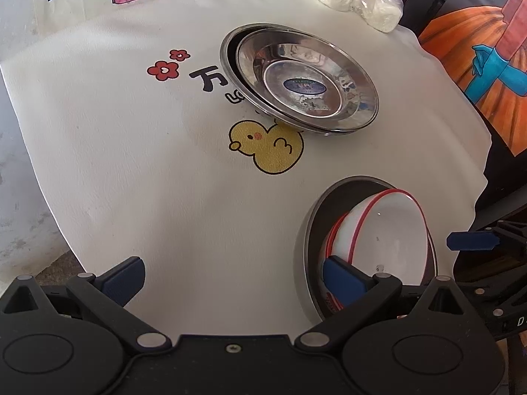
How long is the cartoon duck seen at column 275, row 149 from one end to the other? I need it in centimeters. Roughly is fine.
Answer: 7 cm
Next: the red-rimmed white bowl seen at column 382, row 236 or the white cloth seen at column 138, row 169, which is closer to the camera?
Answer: the red-rimmed white bowl
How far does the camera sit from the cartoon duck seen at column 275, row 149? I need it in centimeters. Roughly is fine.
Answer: 24 cm
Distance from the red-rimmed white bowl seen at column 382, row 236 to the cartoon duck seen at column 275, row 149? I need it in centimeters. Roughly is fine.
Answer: 12 cm
